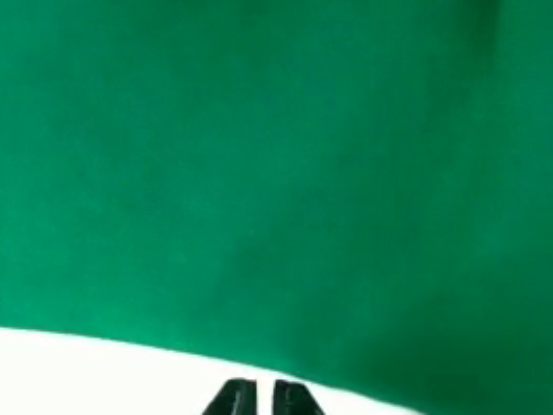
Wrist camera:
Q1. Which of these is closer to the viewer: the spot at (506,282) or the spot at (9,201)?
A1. the spot at (506,282)

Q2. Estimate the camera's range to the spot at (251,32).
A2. 159 mm

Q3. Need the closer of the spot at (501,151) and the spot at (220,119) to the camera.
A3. the spot at (501,151)

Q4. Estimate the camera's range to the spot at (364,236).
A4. 157 mm

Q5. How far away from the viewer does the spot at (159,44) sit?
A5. 164 mm

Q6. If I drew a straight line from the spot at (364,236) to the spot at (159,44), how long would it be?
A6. 55 mm

